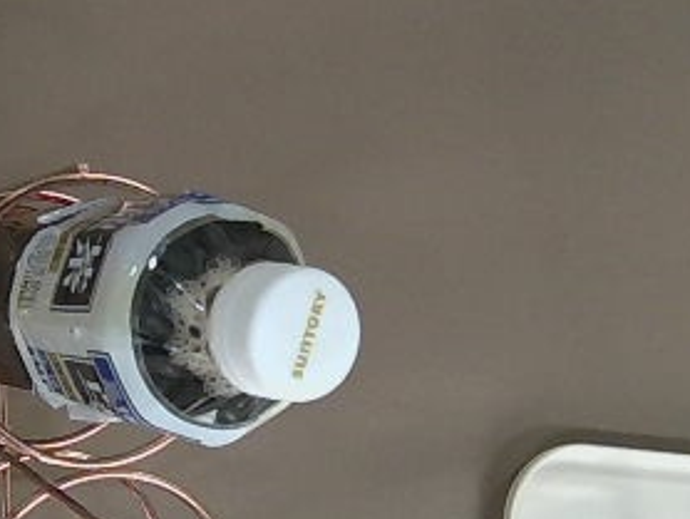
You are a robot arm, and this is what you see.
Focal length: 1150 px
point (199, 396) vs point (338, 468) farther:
point (338, 468)
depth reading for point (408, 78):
535 mm
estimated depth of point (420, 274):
534 mm
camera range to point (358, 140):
526 mm
